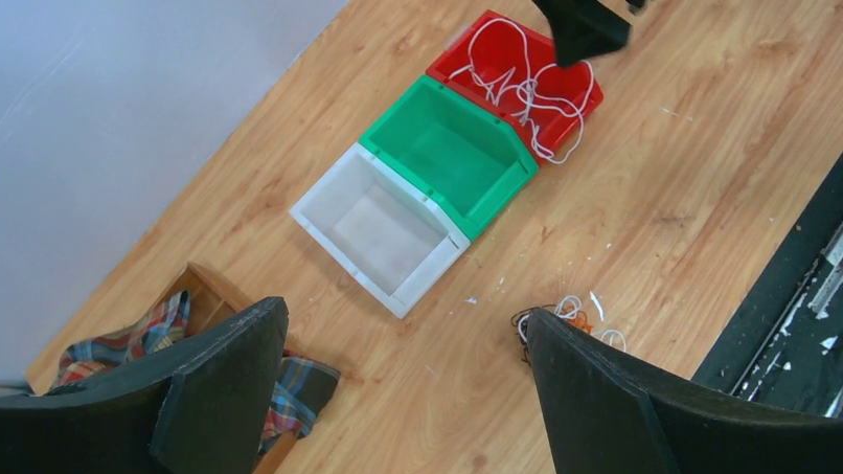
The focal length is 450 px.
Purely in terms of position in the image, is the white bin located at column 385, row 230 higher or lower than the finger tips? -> higher
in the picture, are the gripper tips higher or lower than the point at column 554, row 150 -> lower
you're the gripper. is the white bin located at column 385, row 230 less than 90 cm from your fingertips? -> yes
